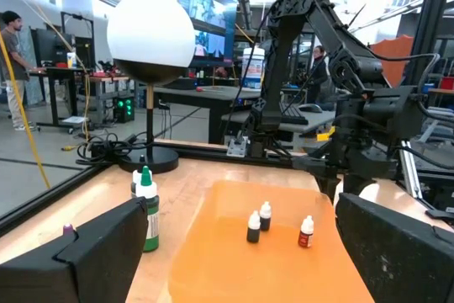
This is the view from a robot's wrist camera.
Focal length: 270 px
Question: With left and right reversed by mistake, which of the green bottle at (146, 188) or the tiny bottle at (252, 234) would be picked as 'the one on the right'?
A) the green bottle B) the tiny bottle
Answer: A

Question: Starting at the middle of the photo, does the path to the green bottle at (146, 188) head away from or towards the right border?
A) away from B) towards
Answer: A

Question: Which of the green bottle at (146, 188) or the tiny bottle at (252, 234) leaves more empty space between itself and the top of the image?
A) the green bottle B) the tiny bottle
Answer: B

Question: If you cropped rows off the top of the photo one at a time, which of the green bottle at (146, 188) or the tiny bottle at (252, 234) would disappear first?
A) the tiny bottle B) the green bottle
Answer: B

